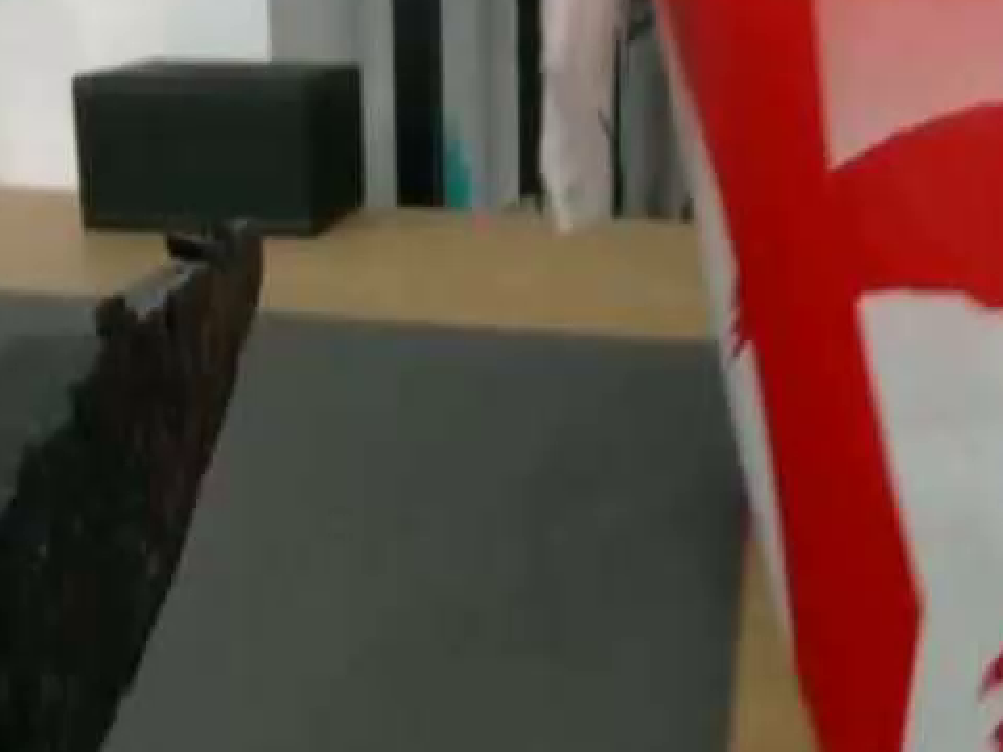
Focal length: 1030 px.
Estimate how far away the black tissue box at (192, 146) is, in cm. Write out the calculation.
Real span ~ 22.9 cm
Endpoints: (79, 144), (363, 149)
Span in pixels = sqrt((363 - 79)**2 + (149 - 144)**2) = 284 px
Distance from the camera = focal length * real span / span in pixels = 1030 * 22.9 / 284 = 83.1 cm
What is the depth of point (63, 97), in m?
0.989
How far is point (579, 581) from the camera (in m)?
0.410
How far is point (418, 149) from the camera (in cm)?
106.3
